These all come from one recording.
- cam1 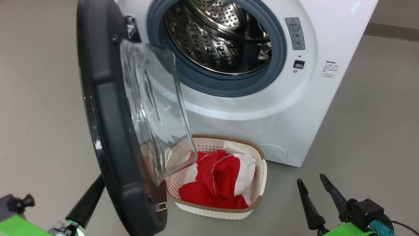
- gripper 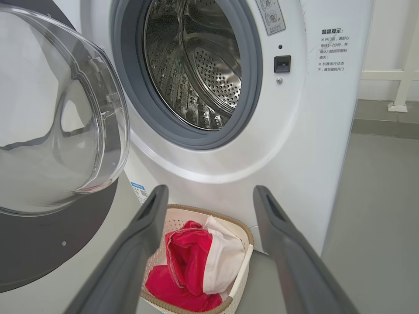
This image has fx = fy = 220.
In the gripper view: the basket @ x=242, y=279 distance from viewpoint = 15.7 in.
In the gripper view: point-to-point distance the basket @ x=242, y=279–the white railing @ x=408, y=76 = 44.1 in.
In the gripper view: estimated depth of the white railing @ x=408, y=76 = 37.0 in.
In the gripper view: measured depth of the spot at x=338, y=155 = 12.9 in.
